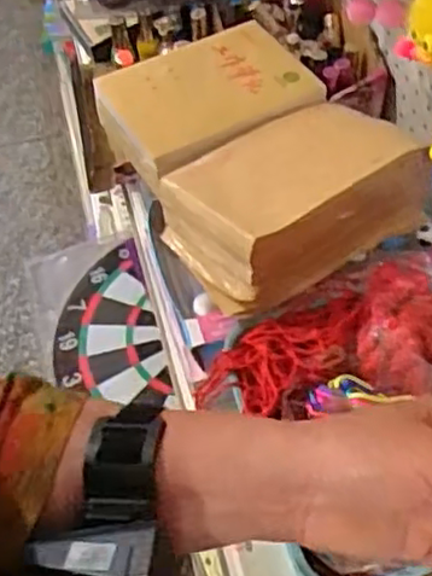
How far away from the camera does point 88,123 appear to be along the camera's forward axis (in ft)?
2.898

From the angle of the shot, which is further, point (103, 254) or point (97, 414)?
point (103, 254)

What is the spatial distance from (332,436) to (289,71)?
409 millimetres

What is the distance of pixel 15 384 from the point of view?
0.411 metres

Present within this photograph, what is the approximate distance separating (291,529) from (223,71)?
42.7cm

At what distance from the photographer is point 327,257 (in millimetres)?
598

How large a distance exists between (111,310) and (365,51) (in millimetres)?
420

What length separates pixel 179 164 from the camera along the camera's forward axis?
0.633 metres

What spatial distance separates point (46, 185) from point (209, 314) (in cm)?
133.9

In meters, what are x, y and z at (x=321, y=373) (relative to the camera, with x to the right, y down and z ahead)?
(0.075, 0.059, 0.559)

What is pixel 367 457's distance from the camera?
1.198 ft

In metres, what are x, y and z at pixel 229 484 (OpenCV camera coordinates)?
(0.007, 0.090, 0.379)

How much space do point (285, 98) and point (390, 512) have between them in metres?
0.401

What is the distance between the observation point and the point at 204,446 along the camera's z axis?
0.384 metres

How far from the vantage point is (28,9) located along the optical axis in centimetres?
203.6

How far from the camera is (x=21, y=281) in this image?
164.2cm

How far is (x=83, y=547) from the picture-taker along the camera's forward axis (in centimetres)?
36.6

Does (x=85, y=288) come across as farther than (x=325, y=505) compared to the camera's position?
Yes

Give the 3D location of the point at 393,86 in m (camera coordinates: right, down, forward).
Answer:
(0.187, -0.211, 0.790)

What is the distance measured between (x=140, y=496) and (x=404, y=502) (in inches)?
4.85

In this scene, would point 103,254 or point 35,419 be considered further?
point 103,254

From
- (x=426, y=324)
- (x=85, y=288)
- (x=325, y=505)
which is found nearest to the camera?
(x=325, y=505)

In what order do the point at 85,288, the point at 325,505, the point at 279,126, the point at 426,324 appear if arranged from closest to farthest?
the point at 325,505, the point at 426,324, the point at 279,126, the point at 85,288
